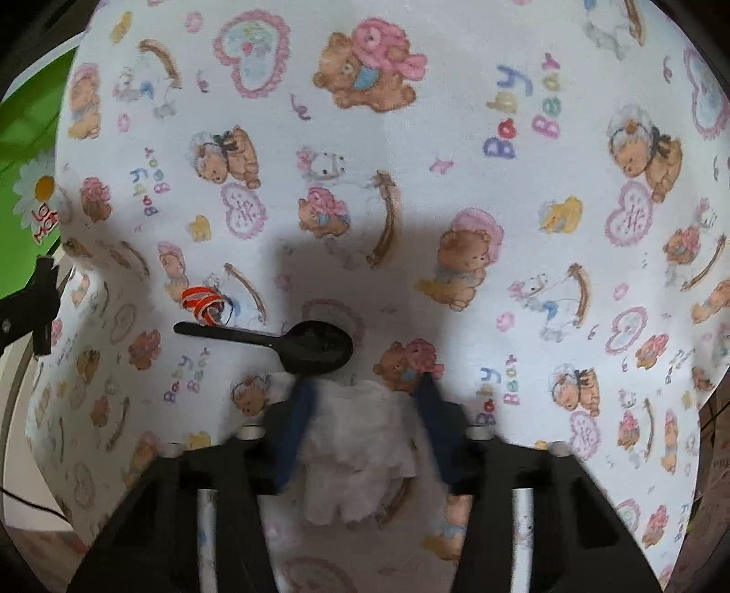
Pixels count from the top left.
Prompt: Need depth of the point at (x=347, y=342) from the camera.
Response: 5.2 inches

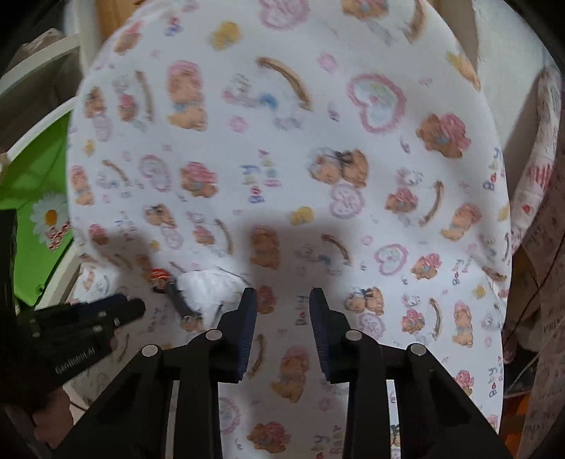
Prompt: Need depth of the point at (x=222, y=95) from the camera.
Response: 4.0 inches

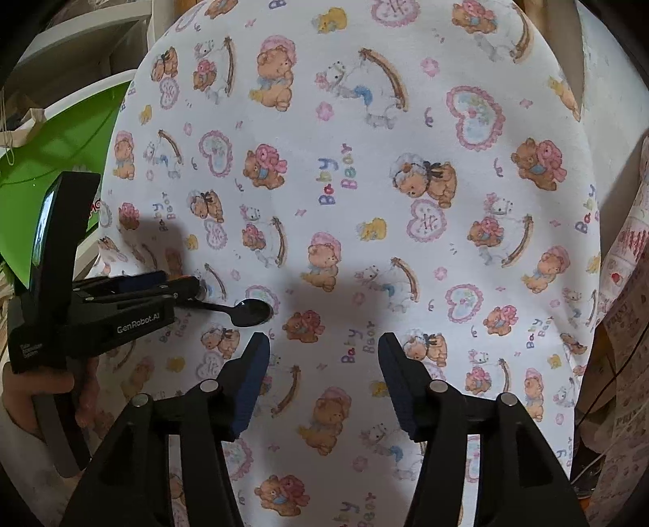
Prompt: Need depth of the point at (x=231, y=200) from the camera.
Response: 6.8 inches

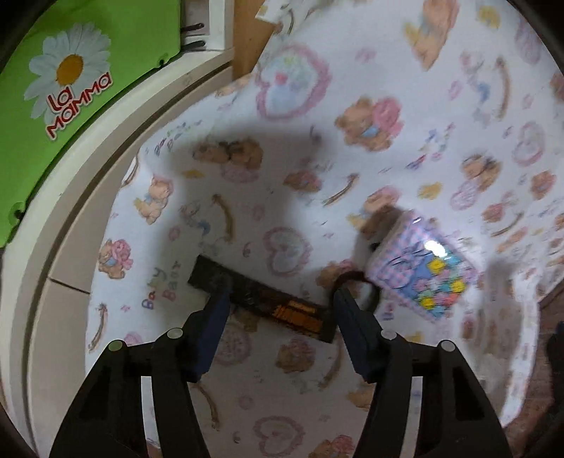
Prompt: Need depth of the point at (x=132, y=172) from the camera.
Response: 5.6 inches

